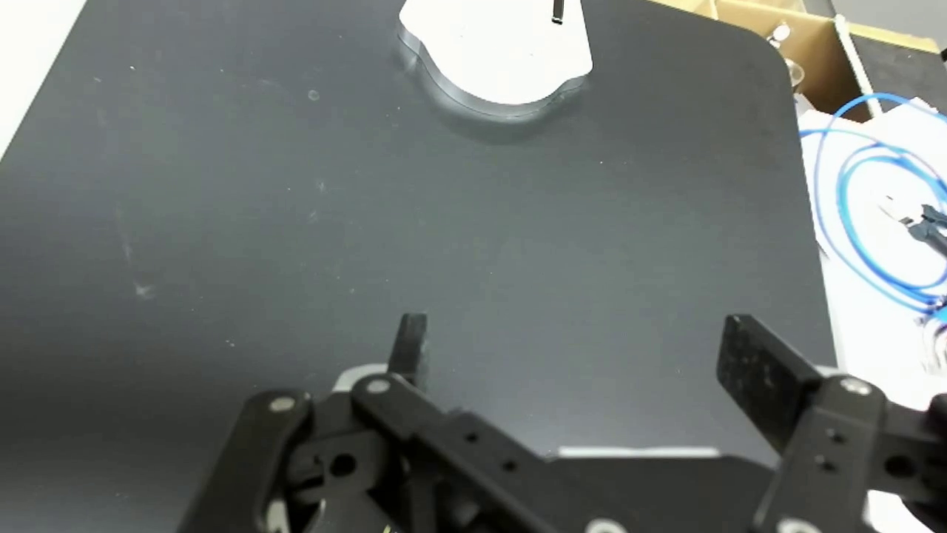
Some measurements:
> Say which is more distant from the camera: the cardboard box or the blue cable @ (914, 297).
the cardboard box
